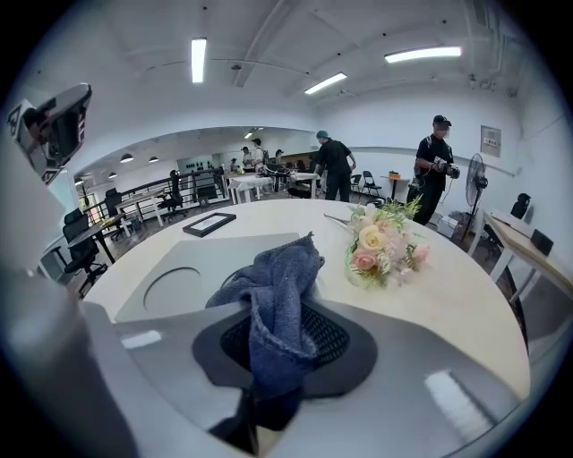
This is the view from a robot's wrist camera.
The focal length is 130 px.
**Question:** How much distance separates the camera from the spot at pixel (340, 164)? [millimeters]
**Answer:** about 1778 millimeters

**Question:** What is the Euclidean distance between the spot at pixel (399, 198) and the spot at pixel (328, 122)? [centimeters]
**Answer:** about 348.7 centimeters

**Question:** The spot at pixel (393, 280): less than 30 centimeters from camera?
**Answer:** yes

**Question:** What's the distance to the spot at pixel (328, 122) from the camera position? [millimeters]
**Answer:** about 3926 millimeters

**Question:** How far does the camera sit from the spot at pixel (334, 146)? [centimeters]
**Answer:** about 172.5 centimeters

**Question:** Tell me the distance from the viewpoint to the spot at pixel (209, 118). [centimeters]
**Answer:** about 266.7 centimeters

